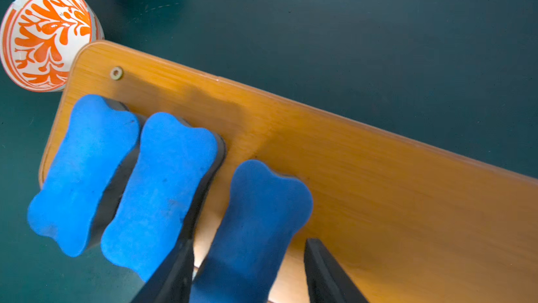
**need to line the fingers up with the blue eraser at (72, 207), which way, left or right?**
Left.

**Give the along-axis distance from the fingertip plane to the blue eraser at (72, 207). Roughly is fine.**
Approx. 15mm.

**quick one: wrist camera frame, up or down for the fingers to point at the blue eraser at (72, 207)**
Up.

